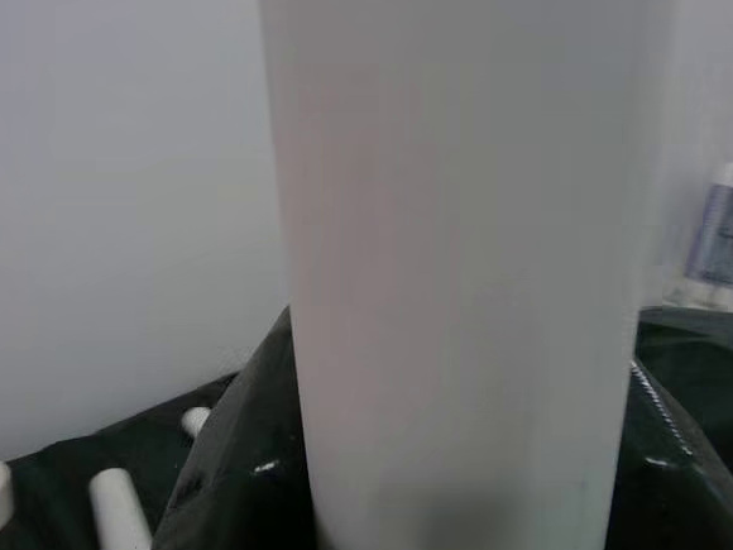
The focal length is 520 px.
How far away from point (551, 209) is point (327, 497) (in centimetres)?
4.0

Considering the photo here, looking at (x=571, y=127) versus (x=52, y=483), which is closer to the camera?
(x=571, y=127)

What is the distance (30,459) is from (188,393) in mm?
144

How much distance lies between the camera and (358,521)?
0.057 meters

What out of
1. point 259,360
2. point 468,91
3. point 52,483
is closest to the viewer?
point 468,91

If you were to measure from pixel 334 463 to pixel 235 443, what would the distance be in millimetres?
12

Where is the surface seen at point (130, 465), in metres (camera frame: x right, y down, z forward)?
(-0.225, 0.182, 0.495)

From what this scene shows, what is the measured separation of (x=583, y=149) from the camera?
5.0 cm

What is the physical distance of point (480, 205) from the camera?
50 millimetres

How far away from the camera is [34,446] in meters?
0.448

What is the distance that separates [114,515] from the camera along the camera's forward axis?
43.6cm

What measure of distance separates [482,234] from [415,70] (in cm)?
1.7

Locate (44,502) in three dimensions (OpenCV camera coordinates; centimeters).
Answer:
(-27.6, 19.6, 44.7)

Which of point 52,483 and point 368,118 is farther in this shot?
point 52,483

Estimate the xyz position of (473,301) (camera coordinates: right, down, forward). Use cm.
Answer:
(1.1, 0.3, 5.3)

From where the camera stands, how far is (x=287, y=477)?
0.058 meters

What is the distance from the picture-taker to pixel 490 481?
55 millimetres

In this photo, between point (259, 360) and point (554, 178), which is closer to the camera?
point (554, 178)

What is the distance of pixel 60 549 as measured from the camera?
16.33 inches

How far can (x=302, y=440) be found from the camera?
0.198 feet

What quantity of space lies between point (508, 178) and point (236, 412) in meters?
0.043

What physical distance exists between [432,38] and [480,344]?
30 millimetres

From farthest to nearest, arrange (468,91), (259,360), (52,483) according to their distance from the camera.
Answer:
(52,483) > (259,360) > (468,91)
